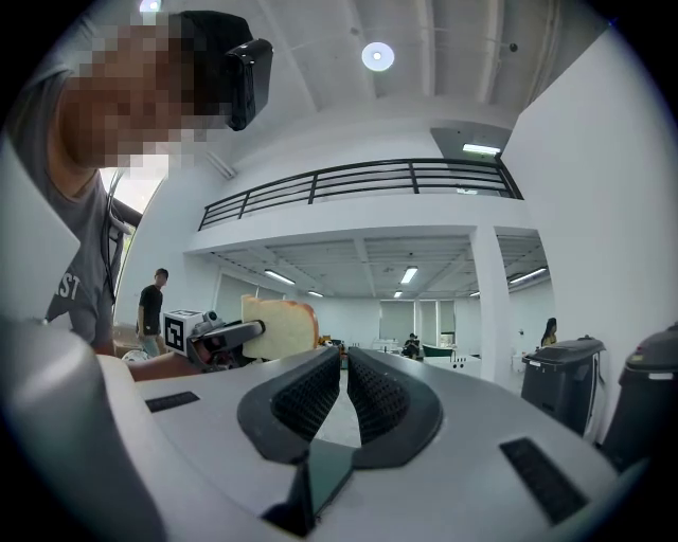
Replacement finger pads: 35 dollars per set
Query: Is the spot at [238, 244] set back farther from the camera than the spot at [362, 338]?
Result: No
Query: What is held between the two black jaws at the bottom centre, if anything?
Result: Nothing
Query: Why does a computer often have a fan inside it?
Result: The fan moves air to carry heat away from parts such as the processor so they don't overheat.
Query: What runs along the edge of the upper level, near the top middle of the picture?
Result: A black metal railing
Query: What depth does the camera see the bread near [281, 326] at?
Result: 0.25 metres
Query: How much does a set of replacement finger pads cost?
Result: 35 dollars
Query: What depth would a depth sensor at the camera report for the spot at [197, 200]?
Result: 2.93 metres
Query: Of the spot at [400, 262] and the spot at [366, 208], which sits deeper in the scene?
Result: The spot at [400, 262]
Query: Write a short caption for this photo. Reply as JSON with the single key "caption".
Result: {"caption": "A fisheye view over a gripper in a bright white room with a balcony, as a person wearing a headset leans in"}
